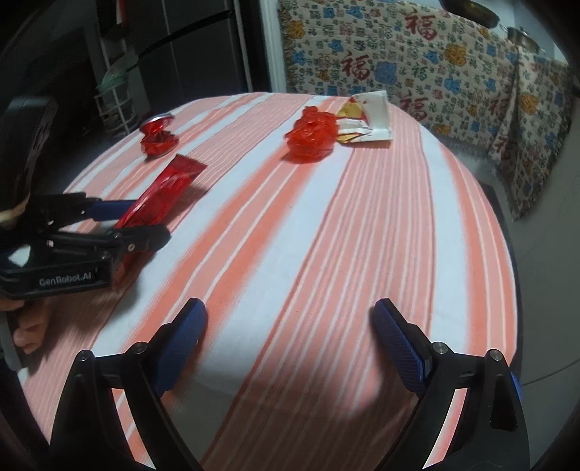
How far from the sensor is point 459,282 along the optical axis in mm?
110

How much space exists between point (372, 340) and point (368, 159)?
17.0 centimetres

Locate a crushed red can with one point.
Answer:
(158, 140)

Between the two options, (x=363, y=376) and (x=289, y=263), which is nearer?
(x=363, y=376)

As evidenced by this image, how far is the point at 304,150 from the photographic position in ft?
0.658

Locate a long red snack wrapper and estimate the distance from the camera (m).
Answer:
(163, 188), 0.150 m

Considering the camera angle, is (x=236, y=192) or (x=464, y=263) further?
(x=236, y=192)

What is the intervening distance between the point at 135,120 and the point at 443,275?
240.0 cm

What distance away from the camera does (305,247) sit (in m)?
0.143

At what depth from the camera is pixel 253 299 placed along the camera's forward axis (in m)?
0.123

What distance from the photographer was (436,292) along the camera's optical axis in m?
0.110

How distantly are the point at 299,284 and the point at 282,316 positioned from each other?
21 mm

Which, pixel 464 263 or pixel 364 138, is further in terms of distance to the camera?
pixel 364 138

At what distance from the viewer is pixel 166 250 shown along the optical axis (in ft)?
0.496

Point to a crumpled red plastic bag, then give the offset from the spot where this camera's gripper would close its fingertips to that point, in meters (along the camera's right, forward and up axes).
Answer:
(312, 134), offset (0.022, 0.064, 0.135)

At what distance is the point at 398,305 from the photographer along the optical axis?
11.0 centimetres

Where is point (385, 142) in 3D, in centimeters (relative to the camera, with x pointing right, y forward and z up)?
(11.3, 22.3, 11.2)

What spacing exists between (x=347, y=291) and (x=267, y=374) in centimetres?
6.2

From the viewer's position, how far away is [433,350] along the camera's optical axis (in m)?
0.064

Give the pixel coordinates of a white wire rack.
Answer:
(112, 105)

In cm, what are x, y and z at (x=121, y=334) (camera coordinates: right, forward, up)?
(-11.1, 10.9, -6.3)
